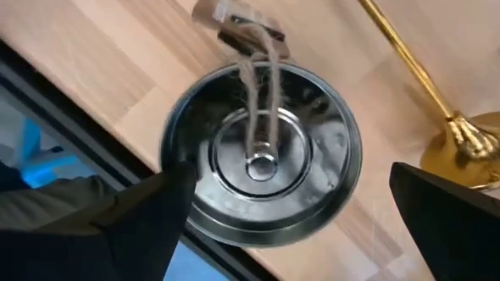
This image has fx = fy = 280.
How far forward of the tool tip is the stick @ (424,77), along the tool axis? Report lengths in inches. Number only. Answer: 3
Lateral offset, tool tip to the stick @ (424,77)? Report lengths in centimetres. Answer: 8 right
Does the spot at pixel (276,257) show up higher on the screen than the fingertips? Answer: no
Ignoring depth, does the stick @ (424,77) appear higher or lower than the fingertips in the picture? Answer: higher
